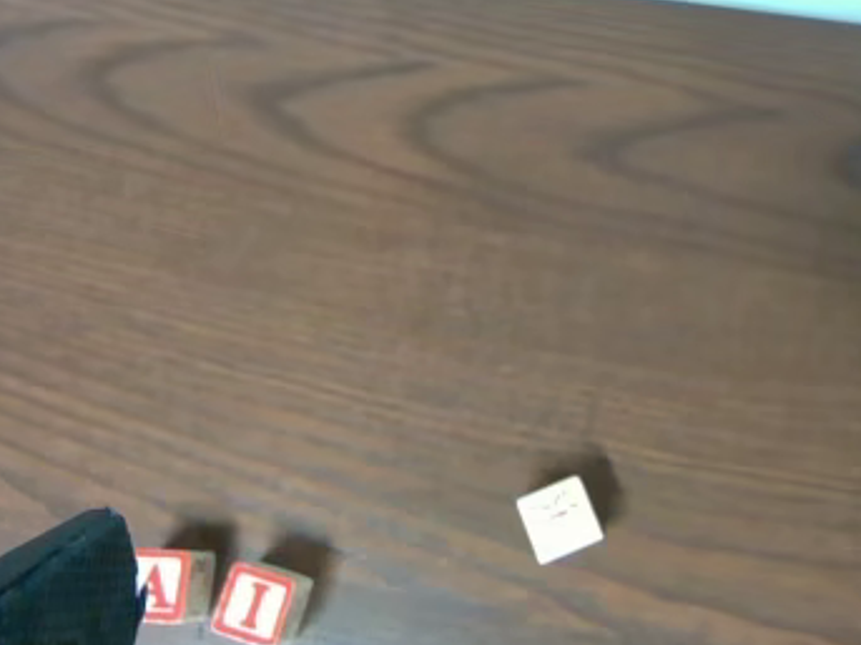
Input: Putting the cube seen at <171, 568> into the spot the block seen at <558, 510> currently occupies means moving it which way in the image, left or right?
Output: right
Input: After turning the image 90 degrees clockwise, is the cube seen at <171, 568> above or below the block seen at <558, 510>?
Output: above
